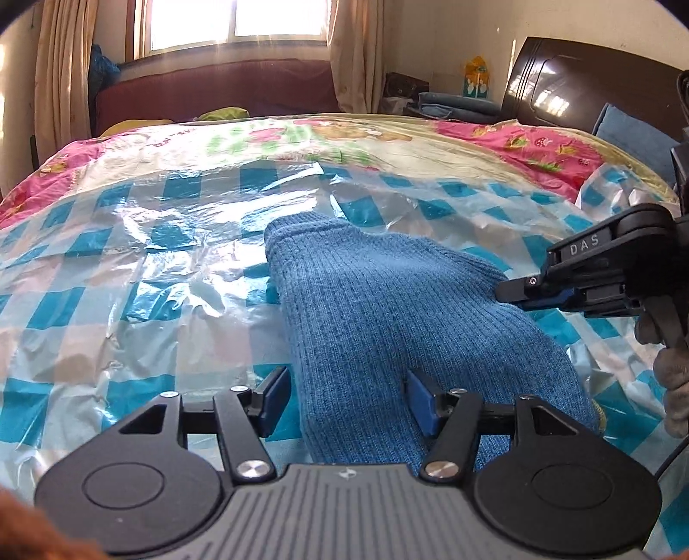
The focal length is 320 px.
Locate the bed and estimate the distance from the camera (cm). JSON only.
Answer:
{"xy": [517, 142], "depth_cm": 77.2}

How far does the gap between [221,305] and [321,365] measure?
0.433ft

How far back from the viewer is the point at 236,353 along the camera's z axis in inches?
8.46

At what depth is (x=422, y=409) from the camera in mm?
109

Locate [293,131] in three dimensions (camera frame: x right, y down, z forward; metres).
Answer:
(-0.141, -0.441, 0.756)

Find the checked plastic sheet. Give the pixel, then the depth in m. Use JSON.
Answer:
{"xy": [130, 266], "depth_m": 0.272}

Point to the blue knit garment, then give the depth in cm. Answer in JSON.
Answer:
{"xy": [388, 309], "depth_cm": 17.7}

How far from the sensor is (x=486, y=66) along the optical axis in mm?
1359

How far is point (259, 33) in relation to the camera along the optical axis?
158.3cm

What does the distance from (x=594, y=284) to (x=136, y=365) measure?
31.1 cm

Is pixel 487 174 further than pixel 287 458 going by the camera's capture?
Yes

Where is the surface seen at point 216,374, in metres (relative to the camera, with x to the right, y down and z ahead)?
(-0.087, 0.051, 0.199)

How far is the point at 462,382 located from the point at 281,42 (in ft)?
7.628

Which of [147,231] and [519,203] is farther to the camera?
[519,203]

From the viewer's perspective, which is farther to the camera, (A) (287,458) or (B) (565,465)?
(A) (287,458)

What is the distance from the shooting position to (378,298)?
18.1 cm

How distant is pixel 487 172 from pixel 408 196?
0.360 metres

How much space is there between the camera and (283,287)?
0.202m

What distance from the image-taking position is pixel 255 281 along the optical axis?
27.4 centimetres

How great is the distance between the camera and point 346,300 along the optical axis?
0.585 feet
